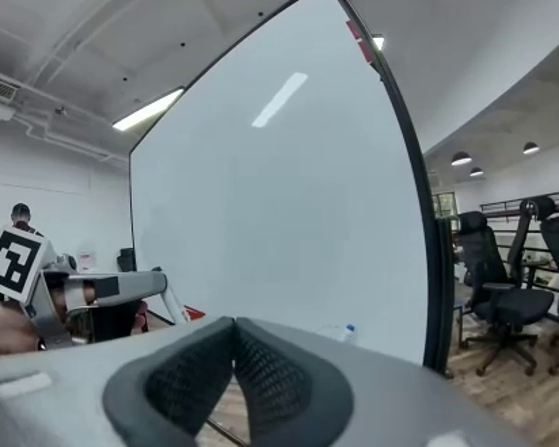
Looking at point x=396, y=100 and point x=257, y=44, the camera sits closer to point x=396, y=100.
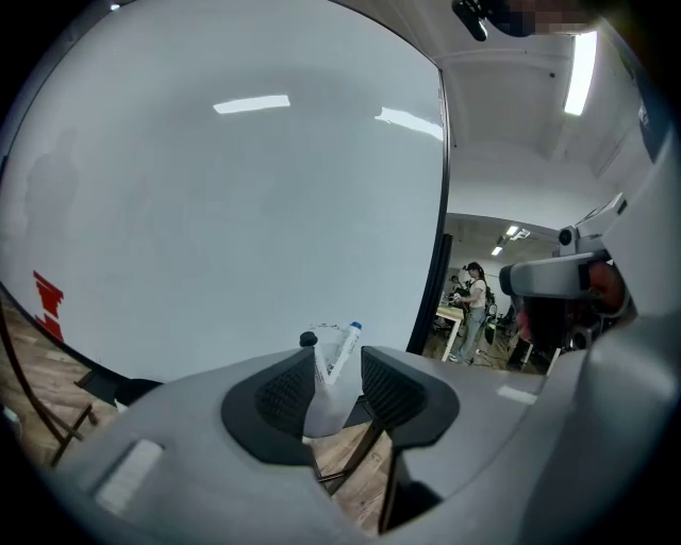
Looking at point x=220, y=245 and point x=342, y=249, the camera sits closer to point x=220, y=245.
